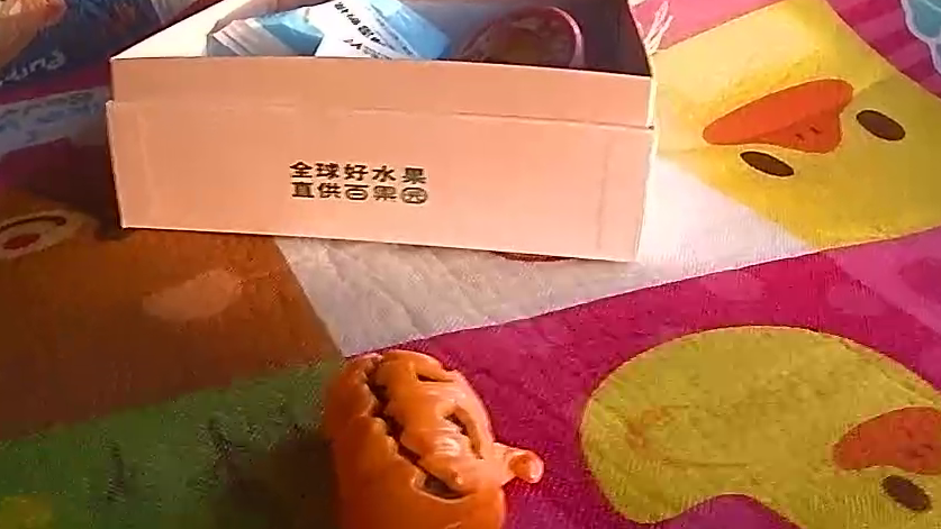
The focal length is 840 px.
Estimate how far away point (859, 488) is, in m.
0.210
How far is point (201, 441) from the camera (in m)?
0.206
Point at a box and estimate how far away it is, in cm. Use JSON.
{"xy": [497, 156], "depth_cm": 28.0}
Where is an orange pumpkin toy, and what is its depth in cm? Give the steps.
Position in the image: (422, 471)
Edge pixels: (340, 525), (477, 396)
Size in the image = sqrt((477 - 340)^2 + (525 - 396)^2) = 188 px
Physical size ≈ 4.1 cm
Distance from the camera = focal length * physical size / size in the image = 840 * 4.1 / 188 = 18.3 cm
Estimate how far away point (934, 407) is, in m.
0.242
